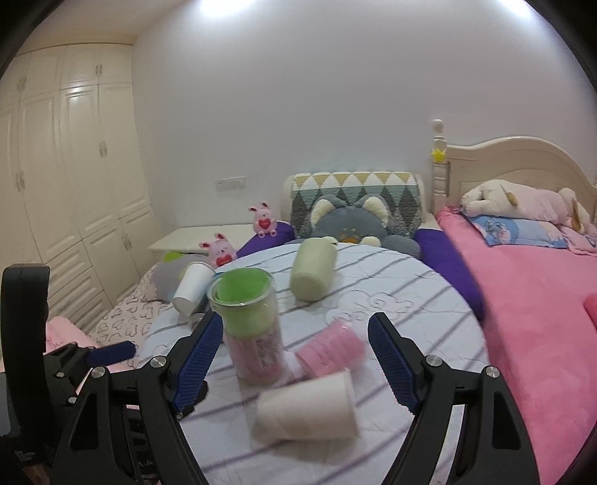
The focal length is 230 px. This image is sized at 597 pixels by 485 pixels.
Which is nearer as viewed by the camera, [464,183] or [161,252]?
[464,183]

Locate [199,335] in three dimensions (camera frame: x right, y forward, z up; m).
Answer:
(-0.042, 0.090, -0.035)

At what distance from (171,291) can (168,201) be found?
96.1 centimetres

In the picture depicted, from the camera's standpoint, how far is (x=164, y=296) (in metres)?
1.13

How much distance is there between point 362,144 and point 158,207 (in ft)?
5.66

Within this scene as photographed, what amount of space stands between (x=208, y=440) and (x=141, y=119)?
217.8 centimetres

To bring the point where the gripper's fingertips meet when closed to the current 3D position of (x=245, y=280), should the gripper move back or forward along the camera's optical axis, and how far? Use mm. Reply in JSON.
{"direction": "forward", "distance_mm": 105}

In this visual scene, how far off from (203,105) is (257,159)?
1.872ft

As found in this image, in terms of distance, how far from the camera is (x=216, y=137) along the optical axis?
1.32 metres

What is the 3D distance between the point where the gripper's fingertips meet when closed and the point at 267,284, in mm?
93

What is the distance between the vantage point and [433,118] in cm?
88.2

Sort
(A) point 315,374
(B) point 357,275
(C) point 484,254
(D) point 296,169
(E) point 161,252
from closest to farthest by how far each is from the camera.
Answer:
(A) point 315,374 < (B) point 357,275 < (C) point 484,254 < (D) point 296,169 < (E) point 161,252

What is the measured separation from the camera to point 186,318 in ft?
1.21

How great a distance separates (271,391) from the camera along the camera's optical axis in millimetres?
193

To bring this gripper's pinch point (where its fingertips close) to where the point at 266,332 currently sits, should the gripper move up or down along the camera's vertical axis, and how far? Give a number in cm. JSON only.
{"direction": "down", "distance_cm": 3.9}

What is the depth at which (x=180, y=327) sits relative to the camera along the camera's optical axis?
1.135ft

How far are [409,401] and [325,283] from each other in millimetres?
305

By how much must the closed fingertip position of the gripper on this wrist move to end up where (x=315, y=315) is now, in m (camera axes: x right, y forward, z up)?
(0.031, 0.221, -0.057)

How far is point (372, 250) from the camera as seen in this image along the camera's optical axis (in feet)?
1.67

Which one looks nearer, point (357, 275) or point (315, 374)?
point (315, 374)

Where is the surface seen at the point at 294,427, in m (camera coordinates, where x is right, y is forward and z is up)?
(0.000, 0.154, -0.144)

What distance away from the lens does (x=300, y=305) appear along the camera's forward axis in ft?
1.24

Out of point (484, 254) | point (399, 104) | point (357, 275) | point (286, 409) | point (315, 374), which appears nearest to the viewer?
point (286, 409)

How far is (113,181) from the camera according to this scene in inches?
53.36

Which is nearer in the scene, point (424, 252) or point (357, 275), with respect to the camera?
point (357, 275)

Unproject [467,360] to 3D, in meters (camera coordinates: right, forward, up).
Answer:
(0.220, 0.210, -0.135)

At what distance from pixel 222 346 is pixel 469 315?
384mm
